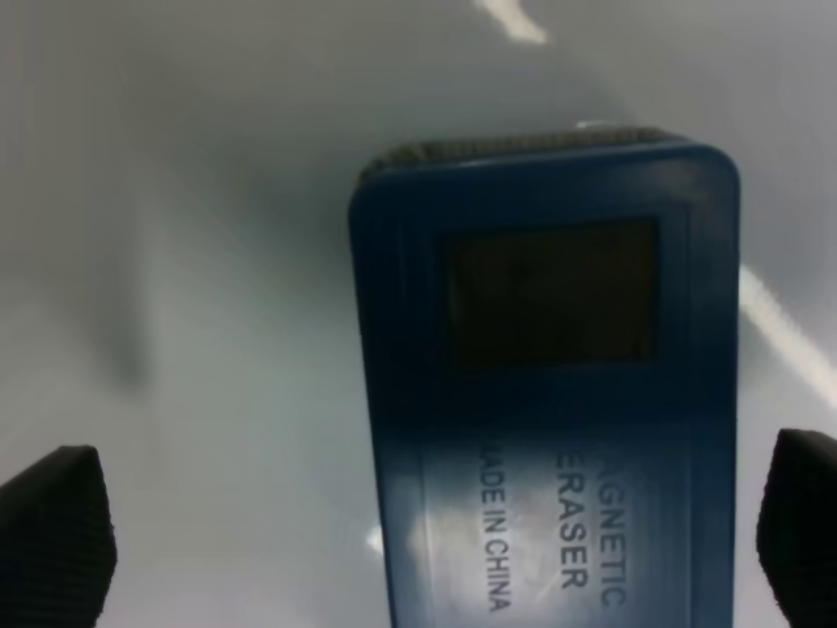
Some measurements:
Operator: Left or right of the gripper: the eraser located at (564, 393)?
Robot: Right.
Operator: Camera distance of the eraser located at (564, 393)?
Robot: 0.117 m.
